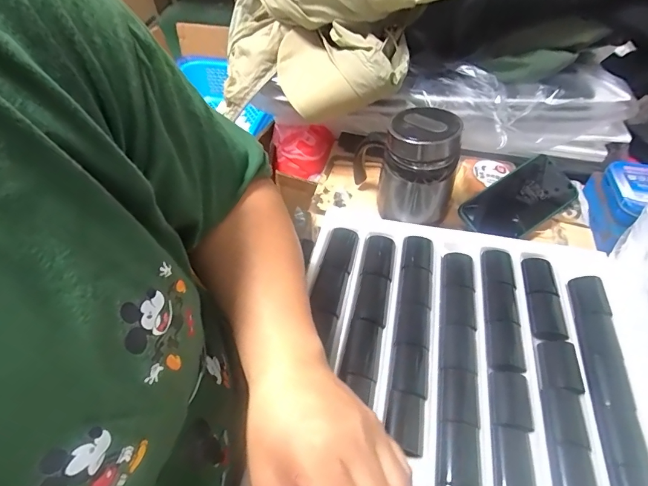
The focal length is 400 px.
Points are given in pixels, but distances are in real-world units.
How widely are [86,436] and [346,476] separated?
12.1 centimetres

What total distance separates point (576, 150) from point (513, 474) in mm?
430

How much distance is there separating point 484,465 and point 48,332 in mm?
307

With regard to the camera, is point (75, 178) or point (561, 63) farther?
point (561, 63)

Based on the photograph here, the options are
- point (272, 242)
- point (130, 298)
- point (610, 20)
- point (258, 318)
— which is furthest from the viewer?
point (610, 20)

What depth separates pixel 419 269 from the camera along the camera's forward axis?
432mm

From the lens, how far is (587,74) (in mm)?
511

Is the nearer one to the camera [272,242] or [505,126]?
[272,242]

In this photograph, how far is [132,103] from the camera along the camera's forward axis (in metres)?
0.21

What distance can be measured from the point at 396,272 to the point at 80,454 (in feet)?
1.05

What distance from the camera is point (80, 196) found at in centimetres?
18.2

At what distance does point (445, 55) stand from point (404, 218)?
244 mm

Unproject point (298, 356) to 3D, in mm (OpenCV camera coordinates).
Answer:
(-16, 75, 265)

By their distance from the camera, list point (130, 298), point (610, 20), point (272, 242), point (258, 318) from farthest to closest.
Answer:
point (610, 20)
point (272, 242)
point (258, 318)
point (130, 298)

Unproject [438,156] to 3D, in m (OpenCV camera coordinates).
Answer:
(0.122, -0.092, 0.412)

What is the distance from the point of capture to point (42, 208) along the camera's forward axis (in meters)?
0.17

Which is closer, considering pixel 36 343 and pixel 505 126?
pixel 36 343

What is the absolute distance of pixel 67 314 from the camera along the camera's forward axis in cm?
17.5

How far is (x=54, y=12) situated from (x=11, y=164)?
68 mm

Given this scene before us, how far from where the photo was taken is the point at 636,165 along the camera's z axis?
0.45 meters

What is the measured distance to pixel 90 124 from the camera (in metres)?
0.18

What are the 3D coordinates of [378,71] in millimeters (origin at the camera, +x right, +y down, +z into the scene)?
(68, -211, 484)

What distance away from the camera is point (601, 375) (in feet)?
1.13
